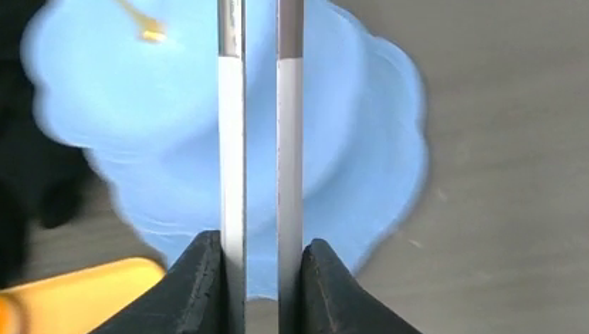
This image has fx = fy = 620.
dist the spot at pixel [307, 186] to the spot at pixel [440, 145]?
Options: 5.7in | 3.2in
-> 5.7in
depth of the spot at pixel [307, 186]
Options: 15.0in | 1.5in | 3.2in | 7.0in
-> 15.0in
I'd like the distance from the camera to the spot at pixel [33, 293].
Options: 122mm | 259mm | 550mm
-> 550mm
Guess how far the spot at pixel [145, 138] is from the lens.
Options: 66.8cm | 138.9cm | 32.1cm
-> 32.1cm
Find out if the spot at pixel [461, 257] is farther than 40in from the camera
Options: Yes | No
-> No
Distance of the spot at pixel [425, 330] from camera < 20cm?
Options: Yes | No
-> No
